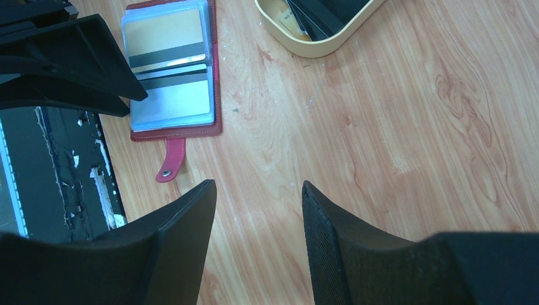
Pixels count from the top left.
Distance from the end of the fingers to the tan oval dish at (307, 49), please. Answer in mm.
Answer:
163
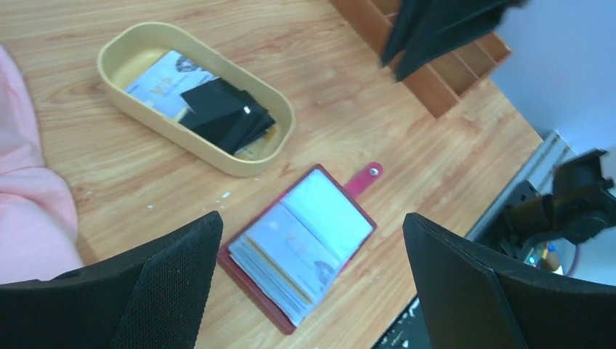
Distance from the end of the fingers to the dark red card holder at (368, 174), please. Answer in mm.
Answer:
247
